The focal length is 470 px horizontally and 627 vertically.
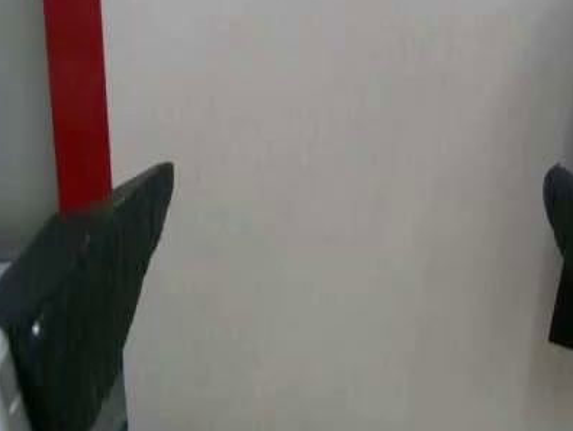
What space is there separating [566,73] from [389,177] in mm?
154

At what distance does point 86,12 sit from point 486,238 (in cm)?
48.8

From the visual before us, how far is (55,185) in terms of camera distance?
618mm

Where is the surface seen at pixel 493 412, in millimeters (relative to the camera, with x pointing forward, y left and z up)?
(431, -195, -138)

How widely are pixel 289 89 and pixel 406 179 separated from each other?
0.388ft

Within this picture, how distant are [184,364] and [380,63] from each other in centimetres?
29.6

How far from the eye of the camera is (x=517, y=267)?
39.5 centimetres

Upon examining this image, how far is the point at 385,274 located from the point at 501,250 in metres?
0.102

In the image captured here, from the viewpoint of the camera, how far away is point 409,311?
42.7 cm

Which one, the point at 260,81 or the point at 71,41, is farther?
the point at 71,41

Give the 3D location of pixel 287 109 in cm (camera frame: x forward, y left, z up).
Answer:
(41.4, -0.3, 7.0)

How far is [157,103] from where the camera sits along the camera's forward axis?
44.3 cm

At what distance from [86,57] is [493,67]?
0.464 meters

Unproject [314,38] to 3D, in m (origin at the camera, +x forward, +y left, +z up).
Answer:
(0.398, -0.025, 0.114)

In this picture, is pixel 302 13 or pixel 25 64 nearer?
pixel 302 13

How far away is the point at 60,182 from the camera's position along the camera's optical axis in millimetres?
614

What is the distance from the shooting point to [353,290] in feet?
1.420

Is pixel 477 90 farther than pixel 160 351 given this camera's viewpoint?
No

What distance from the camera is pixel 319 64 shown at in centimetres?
40.0

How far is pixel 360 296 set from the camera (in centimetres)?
43.3

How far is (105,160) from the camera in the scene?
0.594 m
